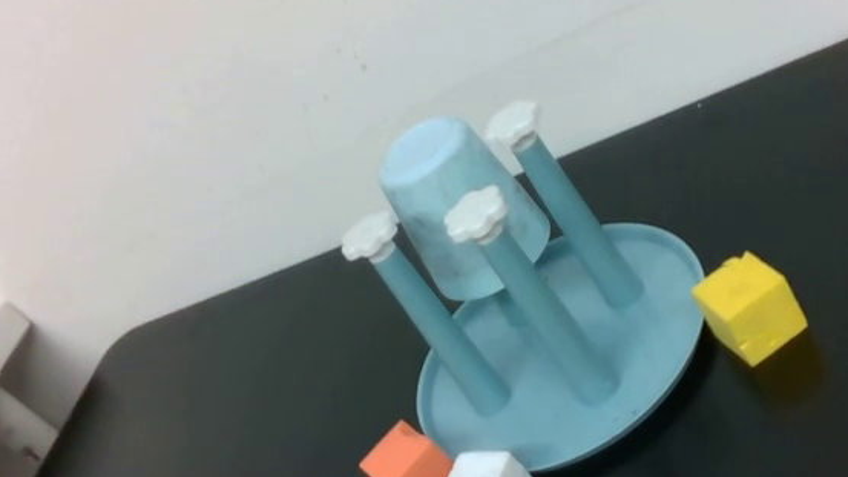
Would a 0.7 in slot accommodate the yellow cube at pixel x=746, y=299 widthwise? no
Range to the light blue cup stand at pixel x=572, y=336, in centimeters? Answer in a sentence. Seen from the camera, the light blue cup stand at pixel x=572, y=336 lies at a depth of 40.7 cm.
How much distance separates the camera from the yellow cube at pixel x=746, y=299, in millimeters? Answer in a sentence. From the lens, the yellow cube at pixel x=746, y=299 is about 384 mm away.
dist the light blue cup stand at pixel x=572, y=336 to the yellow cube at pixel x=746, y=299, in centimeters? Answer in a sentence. The light blue cup stand at pixel x=572, y=336 and the yellow cube at pixel x=746, y=299 sit about 7.4 cm from each other.
